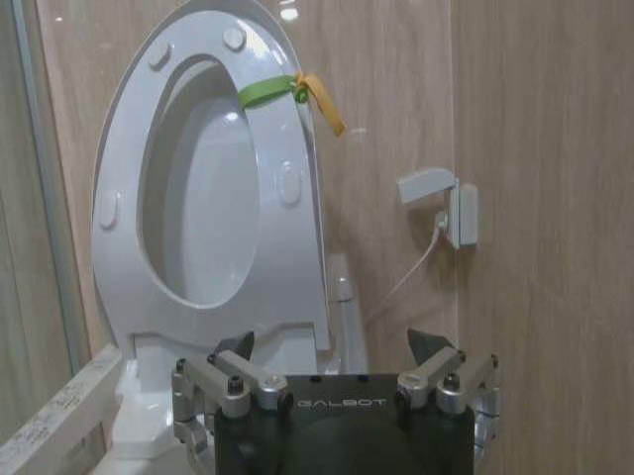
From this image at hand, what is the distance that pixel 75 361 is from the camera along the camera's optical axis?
3.049 feet

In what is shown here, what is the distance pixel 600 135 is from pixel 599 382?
0.194 m

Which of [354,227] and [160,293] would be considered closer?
[160,293]

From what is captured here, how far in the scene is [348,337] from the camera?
26.21 inches

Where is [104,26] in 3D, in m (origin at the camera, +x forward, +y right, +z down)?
(0.852, -0.571, -0.427)

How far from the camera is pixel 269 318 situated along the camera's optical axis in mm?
498

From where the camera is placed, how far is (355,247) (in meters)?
0.847

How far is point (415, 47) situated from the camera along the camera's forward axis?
78.3cm

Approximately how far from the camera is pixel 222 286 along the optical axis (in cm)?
56.2

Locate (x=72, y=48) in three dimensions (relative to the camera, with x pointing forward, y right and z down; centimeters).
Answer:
(86.8, -66.8, -38.9)

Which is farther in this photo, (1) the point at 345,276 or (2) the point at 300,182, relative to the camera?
(1) the point at 345,276

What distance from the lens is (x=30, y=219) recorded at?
2.837 ft

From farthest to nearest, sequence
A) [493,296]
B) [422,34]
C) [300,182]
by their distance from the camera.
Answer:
1. [422,34]
2. [493,296]
3. [300,182]

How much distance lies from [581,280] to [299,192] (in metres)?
0.349

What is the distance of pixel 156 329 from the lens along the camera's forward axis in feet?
1.717

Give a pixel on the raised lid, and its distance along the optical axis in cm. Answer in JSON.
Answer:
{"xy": [213, 199], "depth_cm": 56.4}

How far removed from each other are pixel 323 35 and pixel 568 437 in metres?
0.764

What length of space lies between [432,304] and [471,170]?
281mm
